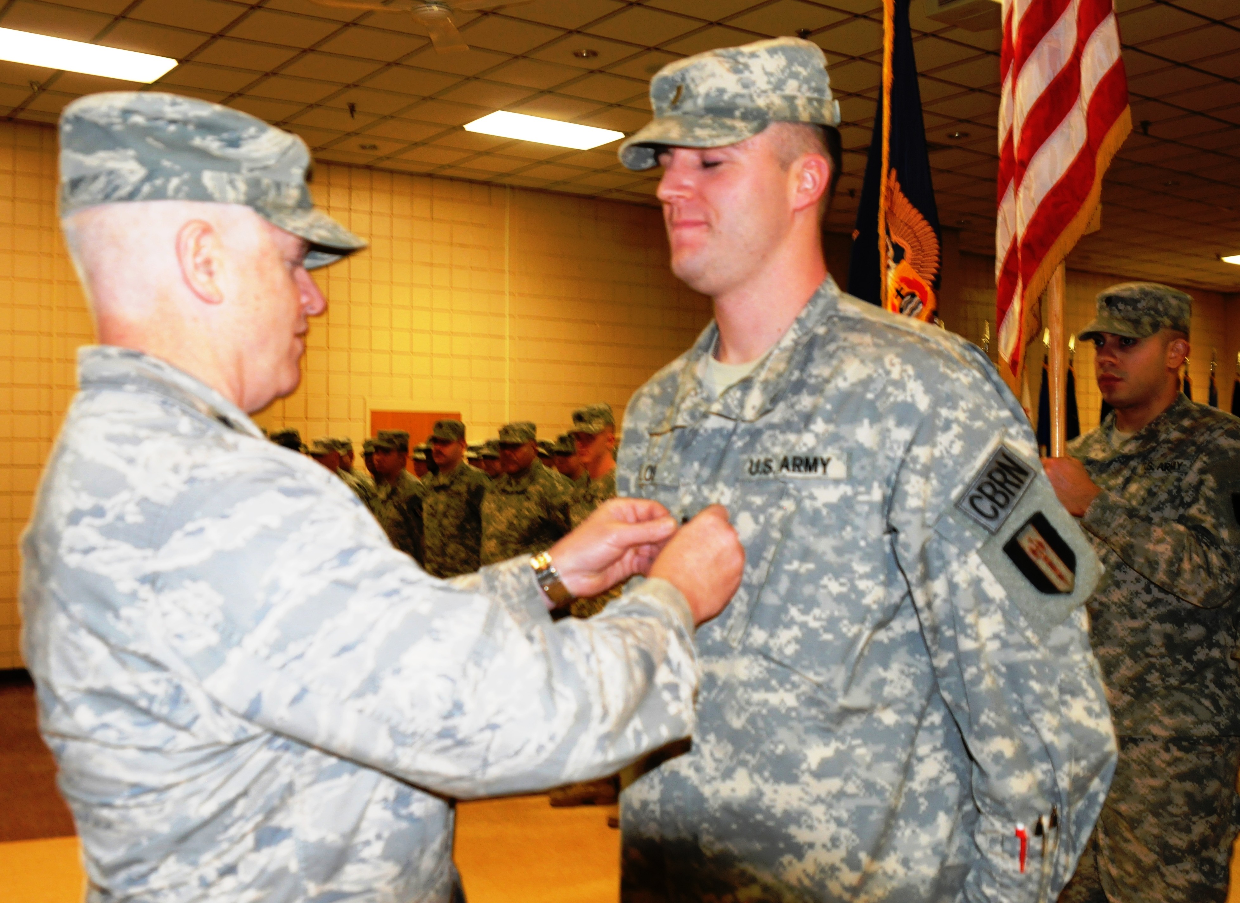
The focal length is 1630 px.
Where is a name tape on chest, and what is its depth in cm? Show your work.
Pixel: (794, 466)
Opposite edges: (740, 468), (847, 466)
Span in pixels = sqrt((847 - 740)^2 + (468 - 466)^2) = 107 px
Real span ≈ 10.8 cm
Distance = focal length * real span / span in pixels = 1630 * 10.8 / 107 = 164.5 cm
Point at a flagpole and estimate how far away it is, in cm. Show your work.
Pixel: (1058, 361)
Opposite edges: (1058, 455), (1060, 262)
Span in pixels = sqrt((1060 - 1058)^2 + (455 - 262)^2) = 193 px
Real span ≈ 28.3 cm
Distance = focal length * real span / span in pixels = 1630 * 28.3 / 193 = 239.0 cm
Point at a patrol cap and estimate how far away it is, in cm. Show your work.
Pixel: (191, 163)
Opposite edges: (62, 126), (365, 242)
Span in pixels = sqrt((365 - 62)^2 + (242 - 126)^2) = 324 px
Real span ≈ 26.8 cm
Distance = focal length * real span / span in pixels = 1630 * 26.8 / 324 = 134.8 cm
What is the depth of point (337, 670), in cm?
124.2
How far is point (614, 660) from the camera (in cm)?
131.1
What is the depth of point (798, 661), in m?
1.628
